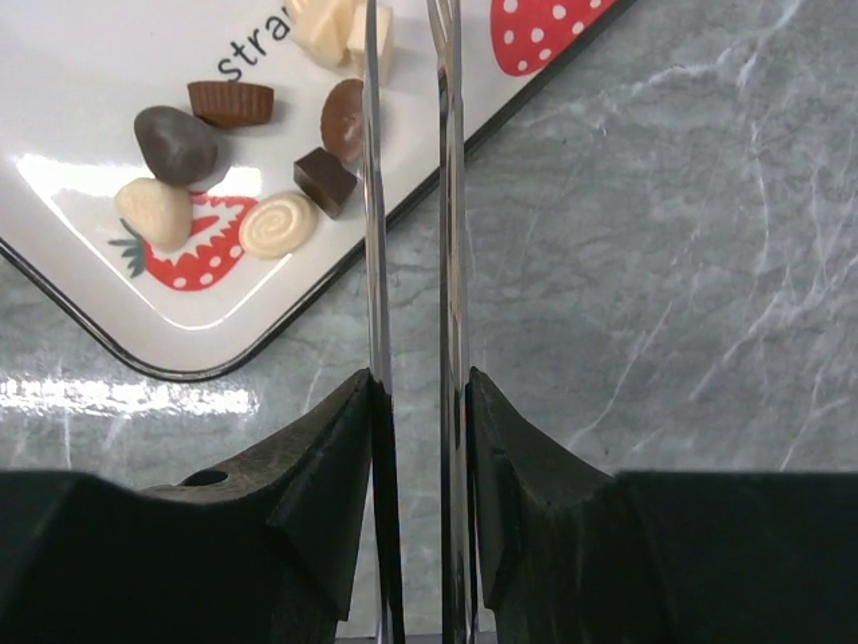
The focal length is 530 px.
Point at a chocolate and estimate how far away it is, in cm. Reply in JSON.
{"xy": [326, 181], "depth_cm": 23.1}
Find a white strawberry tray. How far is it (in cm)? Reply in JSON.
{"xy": [185, 314], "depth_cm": 25.0}
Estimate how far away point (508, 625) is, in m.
0.077
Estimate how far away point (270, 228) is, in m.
0.242
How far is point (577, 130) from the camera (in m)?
0.276
